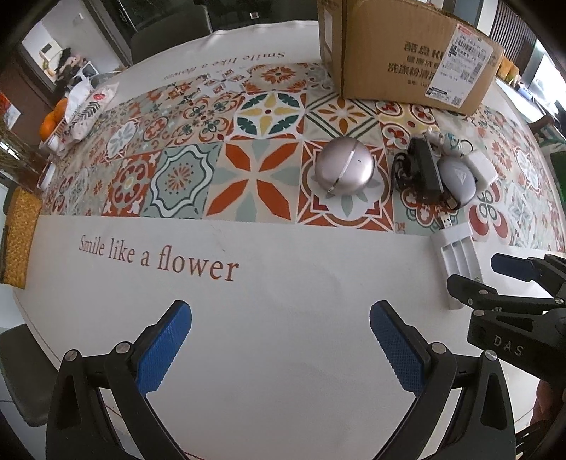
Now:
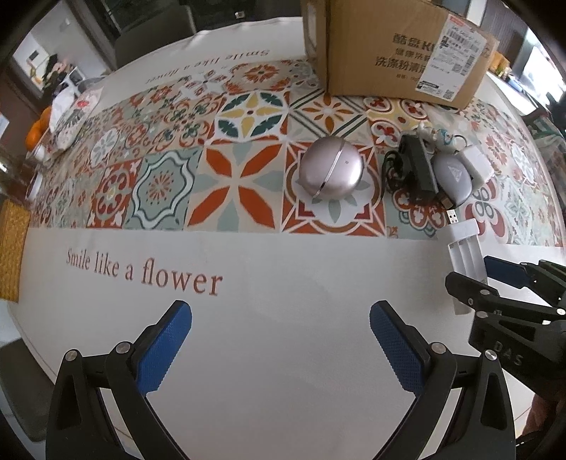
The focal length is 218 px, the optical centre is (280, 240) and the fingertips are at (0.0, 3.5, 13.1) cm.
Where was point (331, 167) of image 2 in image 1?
[345, 165]
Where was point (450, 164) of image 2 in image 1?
[456, 167]
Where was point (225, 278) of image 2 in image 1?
[241, 265]
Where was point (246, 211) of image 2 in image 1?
[263, 203]
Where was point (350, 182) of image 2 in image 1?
[362, 179]
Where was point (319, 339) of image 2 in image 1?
[329, 326]
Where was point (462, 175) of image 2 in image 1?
[466, 177]
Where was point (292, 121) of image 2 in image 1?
[308, 121]
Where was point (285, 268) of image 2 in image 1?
[299, 257]
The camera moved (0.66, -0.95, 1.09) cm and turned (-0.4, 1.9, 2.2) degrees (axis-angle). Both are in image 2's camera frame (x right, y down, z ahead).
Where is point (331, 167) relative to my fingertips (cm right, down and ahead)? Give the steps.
In image 1: (345, 165)
Lens distortion: small
Without the rotation = (345, 165) rotated by (0.4, -1.9, -2.2) degrees = (334, 162)
Disparity in y = 162 − 167 = -5 px, too small to triangulate
Depth ≈ 15.9 cm
Right of the camera ≈ 3.9 cm
Down from the camera ≈ -5.7 cm
Offset = (right, down, depth) − fingertips = (3.9, -5.7, 15.9) − (0.0, 3.5, 13.1) = (3.9, -9.2, 2.8) cm
Is that point where the fingertips would close? no
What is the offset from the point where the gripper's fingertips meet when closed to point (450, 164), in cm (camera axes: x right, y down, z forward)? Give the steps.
In image 1: (456, 167)
Lens distortion: too large to triangulate
Depth ≈ 15.1 cm
Right of the camera ≈ 16.1 cm
Down from the camera ≈ -7.2 cm
Offset = (right, down, depth) − fingertips = (16.1, -7.2, 15.1) − (0.0, 3.5, 13.1) = (16.1, -10.7, 2.0) cm
Is that point where the fingertips would close? no
